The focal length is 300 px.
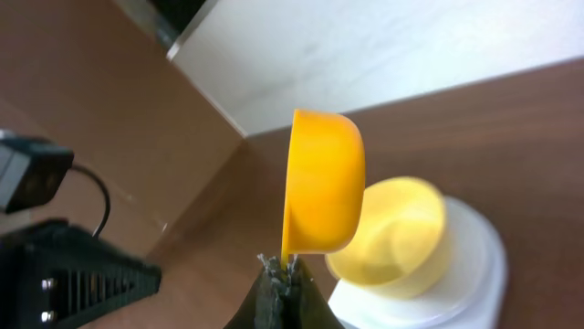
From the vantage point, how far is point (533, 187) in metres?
0.301

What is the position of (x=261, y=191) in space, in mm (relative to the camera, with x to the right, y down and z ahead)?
(-66, 64, 696)

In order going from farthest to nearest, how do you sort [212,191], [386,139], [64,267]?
1. [212,191]
2. [386,139]
3. [64,267]

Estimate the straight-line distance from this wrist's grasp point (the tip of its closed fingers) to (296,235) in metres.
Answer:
0.012

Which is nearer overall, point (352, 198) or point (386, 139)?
point (352, 198)

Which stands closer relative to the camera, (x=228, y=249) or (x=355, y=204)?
(x=355, y=204)

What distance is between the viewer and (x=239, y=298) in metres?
0.468

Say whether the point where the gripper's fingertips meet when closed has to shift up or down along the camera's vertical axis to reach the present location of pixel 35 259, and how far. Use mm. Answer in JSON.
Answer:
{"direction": "down", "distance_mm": 23}

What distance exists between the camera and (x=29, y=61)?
762 mm

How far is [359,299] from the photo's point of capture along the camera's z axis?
0.973ft

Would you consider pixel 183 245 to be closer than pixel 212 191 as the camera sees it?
Yes

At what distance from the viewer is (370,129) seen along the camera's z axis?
1.920 feet

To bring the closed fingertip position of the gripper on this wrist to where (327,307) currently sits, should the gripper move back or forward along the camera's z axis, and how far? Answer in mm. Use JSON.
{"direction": "back", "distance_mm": 31}

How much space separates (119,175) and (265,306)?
926 mm

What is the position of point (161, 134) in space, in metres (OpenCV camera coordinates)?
(-0.403, -0.092, 0.928)

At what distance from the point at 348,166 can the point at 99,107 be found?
0.944 metres

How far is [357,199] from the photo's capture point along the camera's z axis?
0.097 meters

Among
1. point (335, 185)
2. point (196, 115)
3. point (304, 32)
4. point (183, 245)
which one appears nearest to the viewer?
point (335, 185)

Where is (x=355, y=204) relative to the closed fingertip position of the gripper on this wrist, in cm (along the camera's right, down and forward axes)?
(2.2, -2.2, 0.3)

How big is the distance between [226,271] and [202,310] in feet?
0.243

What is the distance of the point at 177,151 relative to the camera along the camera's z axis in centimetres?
95.3

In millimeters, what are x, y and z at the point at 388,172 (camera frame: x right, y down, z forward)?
(153, 13, 460)

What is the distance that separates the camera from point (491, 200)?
320 millimetres

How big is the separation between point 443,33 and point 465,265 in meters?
0.359

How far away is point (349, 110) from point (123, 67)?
69.0cm

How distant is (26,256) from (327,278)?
31.0 centimetres

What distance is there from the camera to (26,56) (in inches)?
29.96
